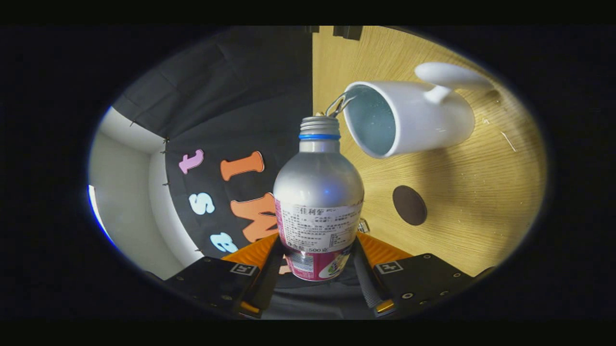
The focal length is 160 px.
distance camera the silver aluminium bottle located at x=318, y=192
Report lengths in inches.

~3.5 inches

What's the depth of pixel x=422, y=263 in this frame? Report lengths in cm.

~6.3 centimetres

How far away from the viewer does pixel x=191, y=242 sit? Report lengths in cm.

~104.5 centimetres

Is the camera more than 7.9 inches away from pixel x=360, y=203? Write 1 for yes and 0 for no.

0

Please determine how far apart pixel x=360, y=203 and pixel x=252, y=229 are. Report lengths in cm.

~101.4 centimetres

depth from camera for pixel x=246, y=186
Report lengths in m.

~0.944 metres

